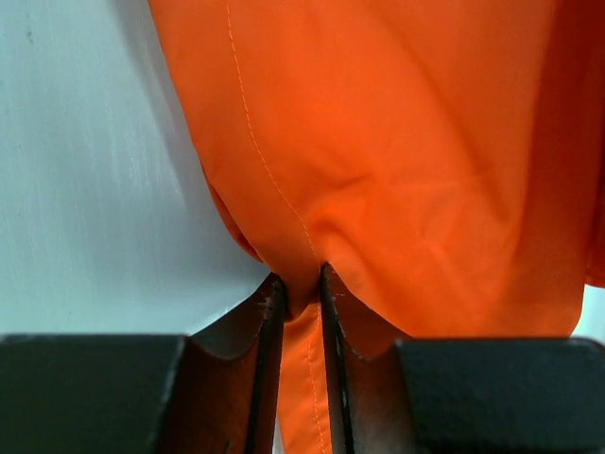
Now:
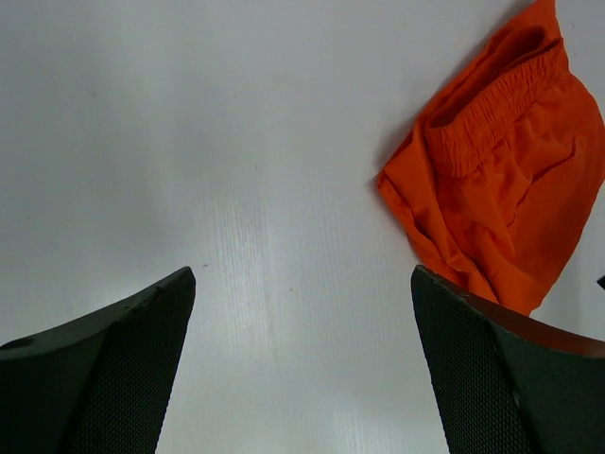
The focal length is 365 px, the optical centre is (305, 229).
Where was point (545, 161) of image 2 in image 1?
out of view
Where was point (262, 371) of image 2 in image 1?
hidden
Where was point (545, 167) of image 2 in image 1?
out of view
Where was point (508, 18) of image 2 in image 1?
out of view
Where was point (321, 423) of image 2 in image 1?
hidden
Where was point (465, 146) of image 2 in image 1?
out of view
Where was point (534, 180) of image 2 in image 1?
out of view
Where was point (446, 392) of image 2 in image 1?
on the gripper
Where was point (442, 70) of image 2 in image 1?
out of view
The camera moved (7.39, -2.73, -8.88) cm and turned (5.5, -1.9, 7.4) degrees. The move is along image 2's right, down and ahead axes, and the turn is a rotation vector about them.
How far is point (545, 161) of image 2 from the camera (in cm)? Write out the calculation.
Same point in image 1: out of view, so can't triangulate
Estimated depth ≈ 37.7 cm
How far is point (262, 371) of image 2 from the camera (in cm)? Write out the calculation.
Same point in image 1: hidden, so can't triangulate
Estimated depth ≈ 27.2 cm
